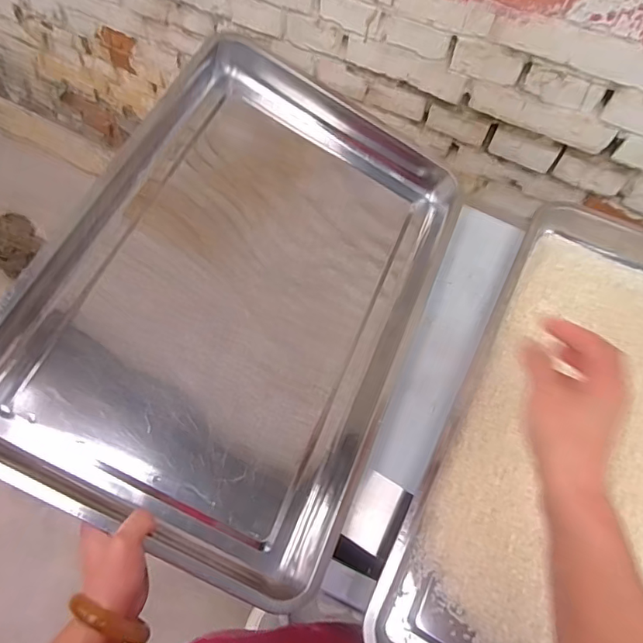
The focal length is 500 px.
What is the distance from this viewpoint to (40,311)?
0.483 meters

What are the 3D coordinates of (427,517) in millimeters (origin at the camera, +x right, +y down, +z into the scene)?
(109, 209, 538)

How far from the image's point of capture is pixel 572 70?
835 millimetres

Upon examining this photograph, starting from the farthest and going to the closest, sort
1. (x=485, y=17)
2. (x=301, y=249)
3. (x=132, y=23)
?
(x=132, y=23), (x=485, y=17), (x=301, y=249)

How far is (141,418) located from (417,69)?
803mm

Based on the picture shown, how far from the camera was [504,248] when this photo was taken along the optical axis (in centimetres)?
72.3

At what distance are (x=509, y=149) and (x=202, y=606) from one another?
127.9cm

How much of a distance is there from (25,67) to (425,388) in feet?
5.741

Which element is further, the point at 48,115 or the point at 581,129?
the point at 48,115

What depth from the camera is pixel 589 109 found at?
0.871m

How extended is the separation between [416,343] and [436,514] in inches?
8.11

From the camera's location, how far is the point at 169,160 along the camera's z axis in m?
0.607

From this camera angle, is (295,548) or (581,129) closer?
(295,548)

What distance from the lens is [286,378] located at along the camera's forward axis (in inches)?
22.79

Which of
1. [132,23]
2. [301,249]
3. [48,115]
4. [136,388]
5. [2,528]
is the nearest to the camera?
[136,388]

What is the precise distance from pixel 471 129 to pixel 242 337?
26.61 inches

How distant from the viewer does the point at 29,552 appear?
1395mm

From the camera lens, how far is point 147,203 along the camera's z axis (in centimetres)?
58.1

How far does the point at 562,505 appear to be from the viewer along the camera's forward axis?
358 millimetres

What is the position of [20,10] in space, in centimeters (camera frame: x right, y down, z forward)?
(-86.0, -88.1, 136.5)

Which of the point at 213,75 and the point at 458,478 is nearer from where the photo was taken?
the point at 458,478

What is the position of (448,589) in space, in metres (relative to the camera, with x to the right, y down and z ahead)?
(0.125, 0.272, 0.512)

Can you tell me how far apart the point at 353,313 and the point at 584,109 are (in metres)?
0.558
